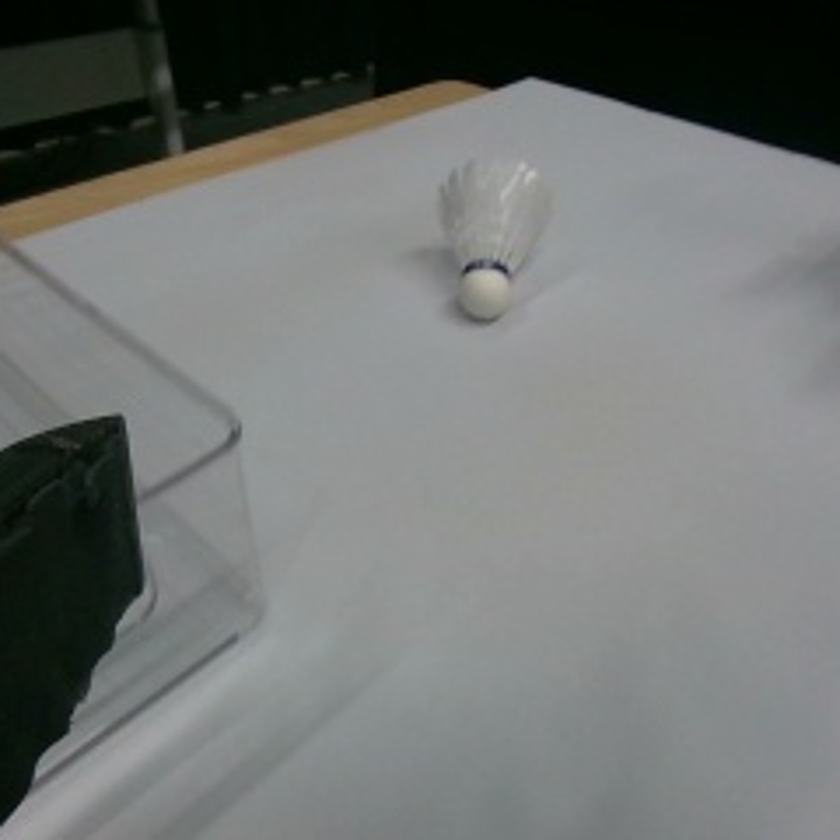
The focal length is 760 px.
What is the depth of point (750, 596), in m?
0.258
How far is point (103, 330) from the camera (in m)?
0.229
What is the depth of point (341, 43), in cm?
238.7
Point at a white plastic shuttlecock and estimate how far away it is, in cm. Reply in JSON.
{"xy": [495, 190], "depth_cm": 38.7}
